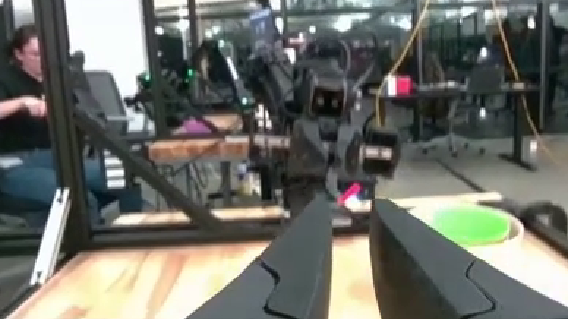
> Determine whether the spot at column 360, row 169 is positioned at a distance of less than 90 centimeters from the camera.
yes
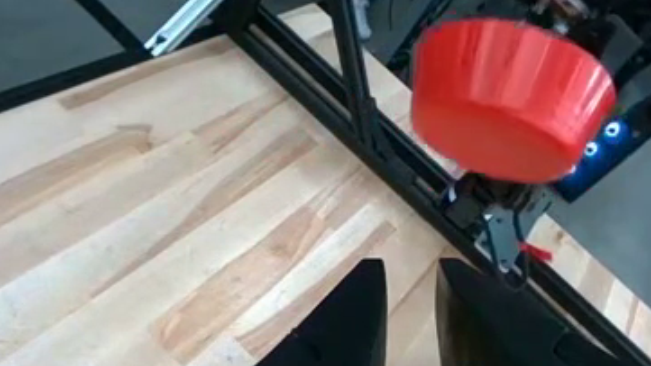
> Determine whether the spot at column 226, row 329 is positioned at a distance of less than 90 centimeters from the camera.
yes
